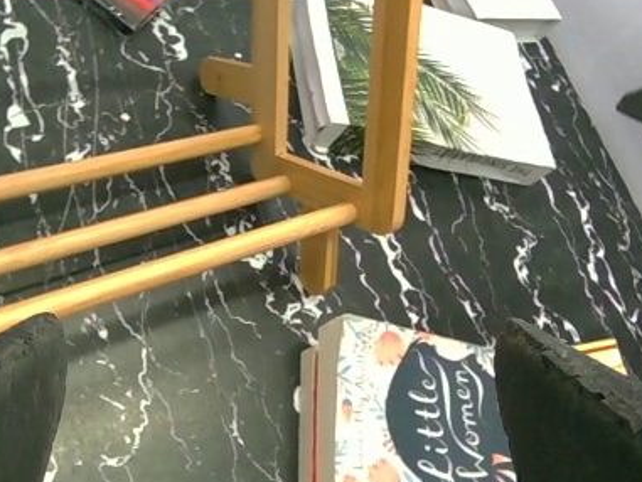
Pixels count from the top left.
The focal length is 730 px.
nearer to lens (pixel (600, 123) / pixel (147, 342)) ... pixel (147, 342)
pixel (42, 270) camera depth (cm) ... 45.9
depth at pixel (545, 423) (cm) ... 12.1
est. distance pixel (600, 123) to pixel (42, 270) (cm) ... 71.3
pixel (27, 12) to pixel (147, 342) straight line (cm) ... 27.0
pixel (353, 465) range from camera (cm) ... 47.2
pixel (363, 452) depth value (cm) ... 48.0
